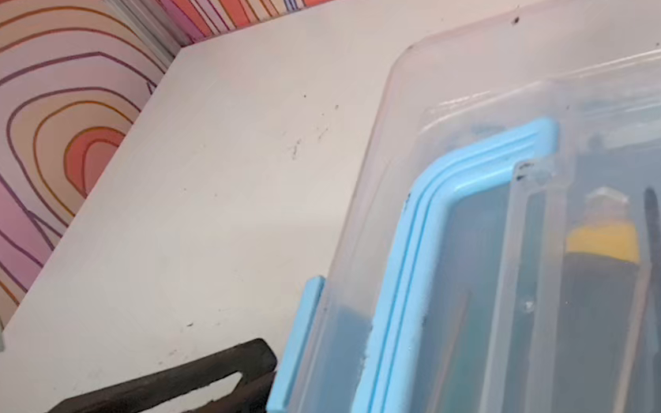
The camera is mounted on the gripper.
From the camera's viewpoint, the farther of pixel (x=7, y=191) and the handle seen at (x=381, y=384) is pixel (x=7, y=191).
